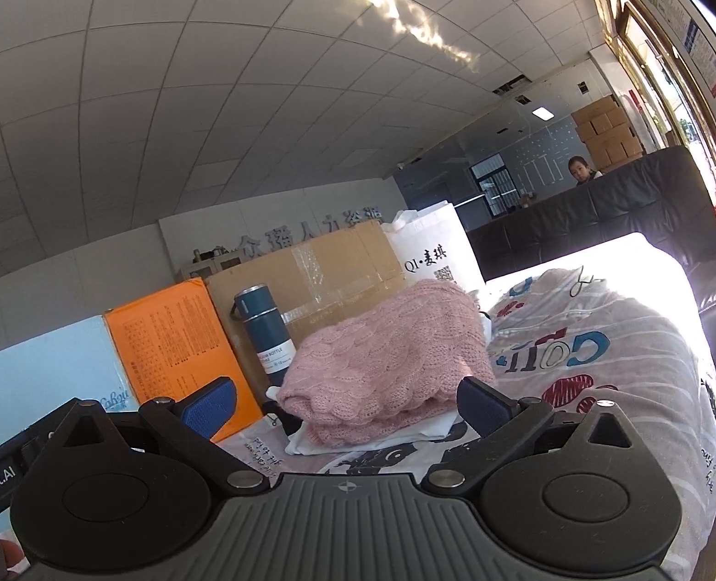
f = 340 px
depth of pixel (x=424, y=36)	2.35 m
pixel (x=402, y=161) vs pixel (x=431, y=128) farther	pixel (x=402, y=161)
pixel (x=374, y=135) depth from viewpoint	4.28 m
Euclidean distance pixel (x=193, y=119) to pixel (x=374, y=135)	2.61 m
